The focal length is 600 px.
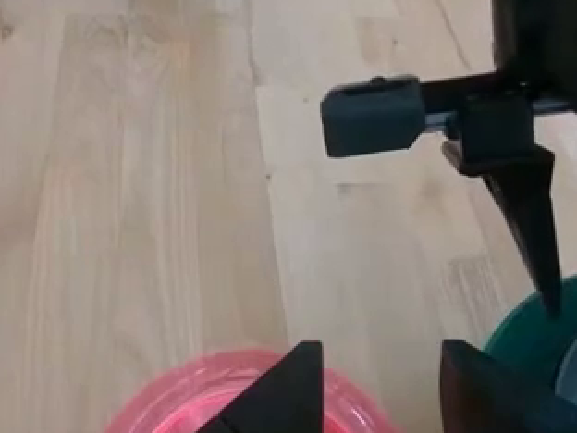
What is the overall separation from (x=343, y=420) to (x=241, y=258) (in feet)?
0.376

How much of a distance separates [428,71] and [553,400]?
17.85 inches

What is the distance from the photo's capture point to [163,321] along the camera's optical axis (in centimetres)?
32.7

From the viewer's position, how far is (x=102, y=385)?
301 mm

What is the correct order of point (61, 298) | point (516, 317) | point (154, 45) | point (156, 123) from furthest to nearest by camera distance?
point (154, 45) → point (156, 123) → point (61, 298) → point (516, 317)

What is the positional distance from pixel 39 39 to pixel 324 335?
313 millimetres

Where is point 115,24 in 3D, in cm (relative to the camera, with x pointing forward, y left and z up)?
(48.5, 13.4, 14.9)

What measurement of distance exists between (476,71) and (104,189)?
1.048ft

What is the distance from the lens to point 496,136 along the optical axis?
197mm

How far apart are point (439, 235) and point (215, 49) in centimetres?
23.1

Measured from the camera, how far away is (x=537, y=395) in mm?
78

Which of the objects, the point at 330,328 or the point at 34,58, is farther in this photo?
the point at 34,58

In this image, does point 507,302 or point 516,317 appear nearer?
point 516,317

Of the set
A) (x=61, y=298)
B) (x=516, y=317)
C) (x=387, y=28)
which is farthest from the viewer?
(x=387, y=28)

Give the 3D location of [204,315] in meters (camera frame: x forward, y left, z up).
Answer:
(0.333, 0.046, -0.055)

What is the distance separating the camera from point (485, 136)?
0.647ft

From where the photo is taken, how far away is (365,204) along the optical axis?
1.307ft

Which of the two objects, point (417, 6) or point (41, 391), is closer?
point (41, 391)

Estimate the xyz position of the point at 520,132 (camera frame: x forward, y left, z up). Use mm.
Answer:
(196, -77, 28)

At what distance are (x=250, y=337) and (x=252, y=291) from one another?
0.030m

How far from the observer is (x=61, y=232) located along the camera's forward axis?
1.172 ft

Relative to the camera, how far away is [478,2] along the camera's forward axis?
1.885 ft

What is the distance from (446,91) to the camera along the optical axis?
201 mm
